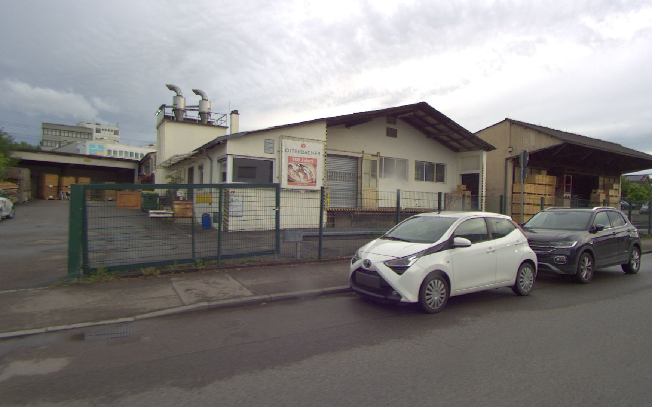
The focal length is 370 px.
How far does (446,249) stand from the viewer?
18.8 ft

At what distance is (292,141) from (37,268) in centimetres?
1113

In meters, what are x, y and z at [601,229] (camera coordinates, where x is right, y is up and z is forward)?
(6.12, -0.56, 8.37)

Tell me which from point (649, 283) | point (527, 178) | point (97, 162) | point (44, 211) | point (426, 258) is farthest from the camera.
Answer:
point (97, 162)

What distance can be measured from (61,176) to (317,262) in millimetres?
42282

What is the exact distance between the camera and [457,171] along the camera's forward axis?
83.6 ft

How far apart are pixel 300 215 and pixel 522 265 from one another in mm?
11244

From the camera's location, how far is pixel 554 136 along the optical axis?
79.7ft

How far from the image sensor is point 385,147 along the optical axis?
22.3 metres

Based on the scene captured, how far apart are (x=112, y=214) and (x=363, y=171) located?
52.8 feet

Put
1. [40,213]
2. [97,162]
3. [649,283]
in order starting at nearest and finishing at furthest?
1. [649,283]
2. [40,213]
3. [97,162]

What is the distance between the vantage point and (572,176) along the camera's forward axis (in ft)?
131

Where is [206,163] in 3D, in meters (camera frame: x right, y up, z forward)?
(-5.71, 1.81, 17.39)

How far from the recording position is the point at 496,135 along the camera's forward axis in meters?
27.6

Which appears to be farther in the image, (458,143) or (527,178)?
(527,178)

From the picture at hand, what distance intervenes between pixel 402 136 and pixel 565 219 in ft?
44.6

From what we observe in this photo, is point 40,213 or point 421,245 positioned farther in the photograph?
point 40,213

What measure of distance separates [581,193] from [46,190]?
54.4 m

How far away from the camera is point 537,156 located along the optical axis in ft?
96.6

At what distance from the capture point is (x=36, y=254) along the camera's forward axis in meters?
8.13

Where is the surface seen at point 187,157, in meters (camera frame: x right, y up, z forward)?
(-8.05, 2.56, 21.19)

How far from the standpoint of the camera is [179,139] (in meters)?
27.4
